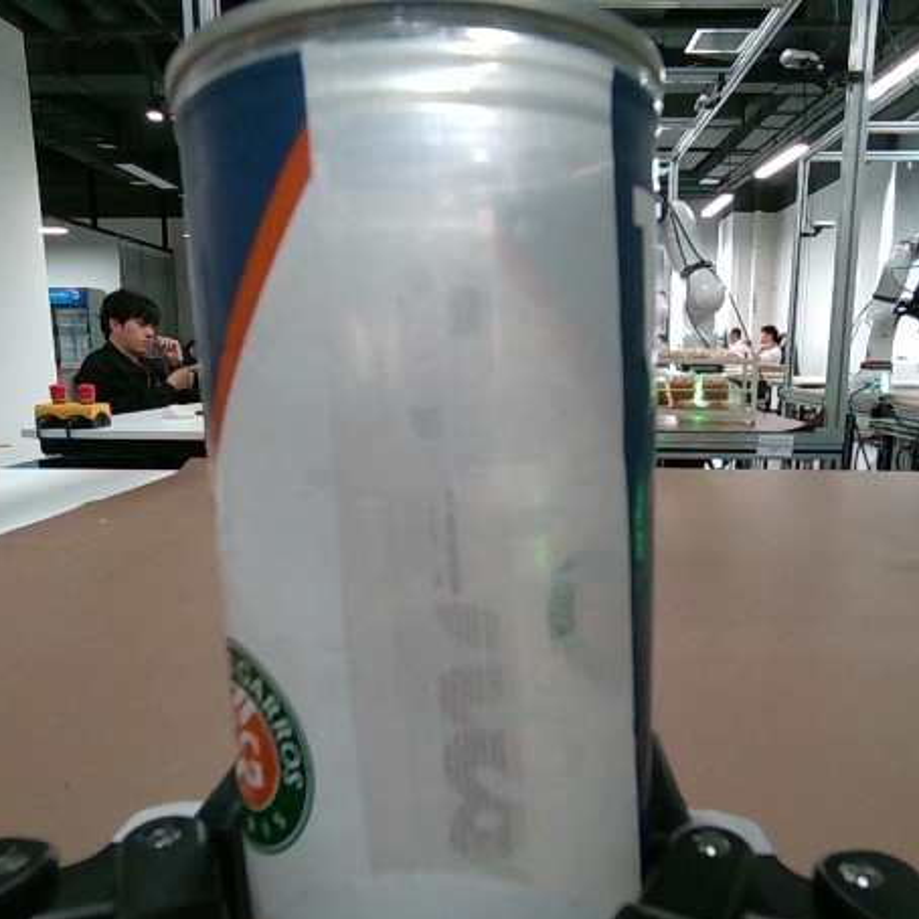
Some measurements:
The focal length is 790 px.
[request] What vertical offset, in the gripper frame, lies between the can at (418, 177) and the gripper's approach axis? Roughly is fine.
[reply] Moving 10 centimeters up aligns it.
